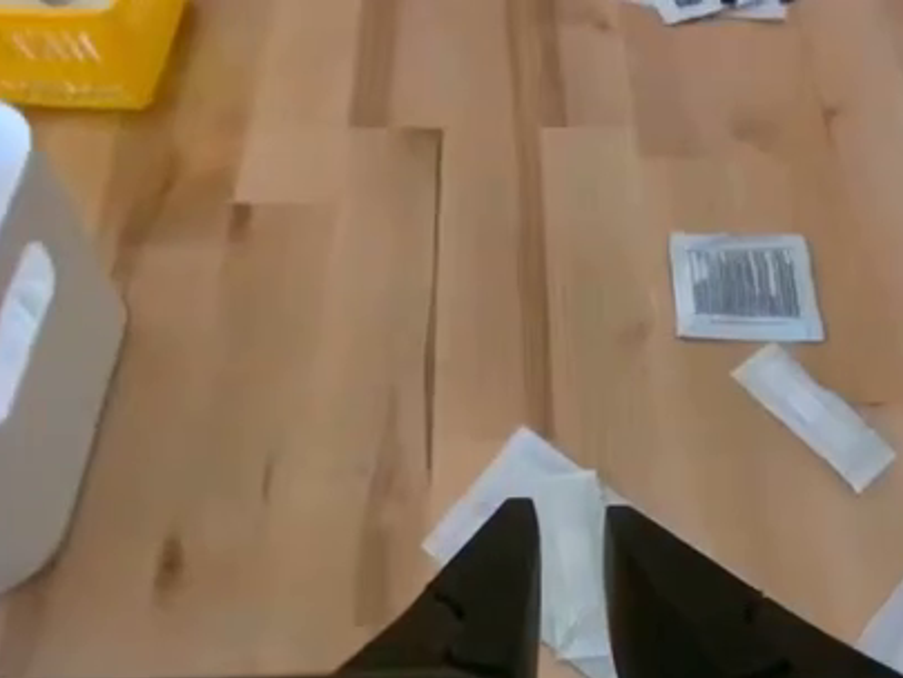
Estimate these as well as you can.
**Question:** How long is the narrow strip near <812, 418>, as best you can tell (m)?
**Answer:** about 0.060 meters

**Question:** How far away does the narrow strip near <812, 418> sit from the point where this was shot (m)?
**Answer:** about 0.259 meters

